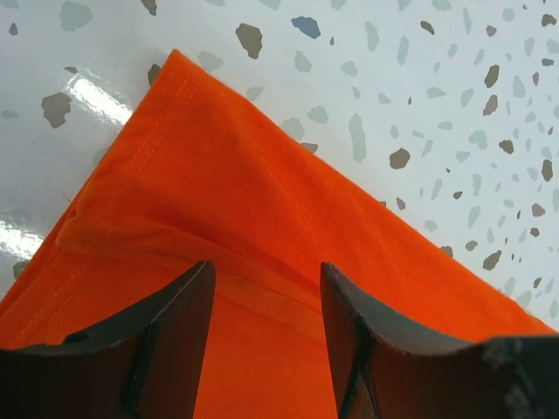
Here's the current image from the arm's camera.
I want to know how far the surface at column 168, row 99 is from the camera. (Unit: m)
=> 0.176 m.
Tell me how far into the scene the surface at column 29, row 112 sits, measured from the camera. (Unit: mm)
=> 161 mm.
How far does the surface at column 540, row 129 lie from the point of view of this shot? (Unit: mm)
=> 302 mm.
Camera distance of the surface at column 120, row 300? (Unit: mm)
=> 181 mm.
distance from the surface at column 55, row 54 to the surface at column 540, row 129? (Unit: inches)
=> 14.5 in.
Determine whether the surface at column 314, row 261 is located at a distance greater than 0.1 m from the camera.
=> Yes.
